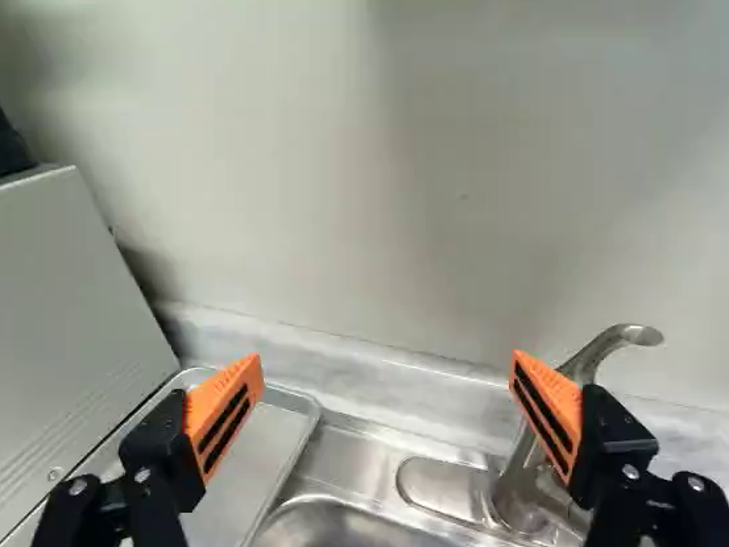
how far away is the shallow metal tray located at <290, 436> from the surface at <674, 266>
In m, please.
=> 0.449
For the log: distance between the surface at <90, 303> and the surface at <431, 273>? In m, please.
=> 0.371
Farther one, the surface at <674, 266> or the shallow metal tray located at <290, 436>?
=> shallow metal tray located at <290, 436>
